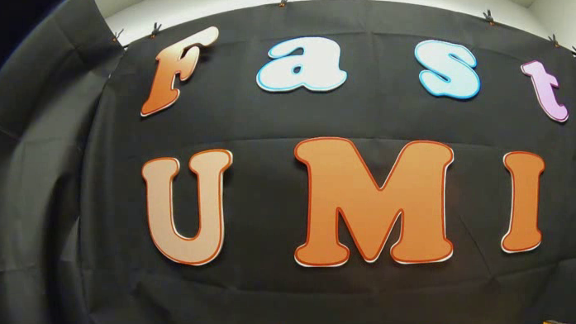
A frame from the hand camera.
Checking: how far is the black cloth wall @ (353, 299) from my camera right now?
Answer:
522 mm
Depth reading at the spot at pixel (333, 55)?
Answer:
661 mm
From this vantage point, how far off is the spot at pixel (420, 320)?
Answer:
484 mm
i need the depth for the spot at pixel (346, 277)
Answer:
530 mm
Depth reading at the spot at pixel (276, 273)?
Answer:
560 mm
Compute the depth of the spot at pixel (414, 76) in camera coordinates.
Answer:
616 mm
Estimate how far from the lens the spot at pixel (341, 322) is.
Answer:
519 mm
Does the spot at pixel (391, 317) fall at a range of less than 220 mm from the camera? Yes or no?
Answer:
No
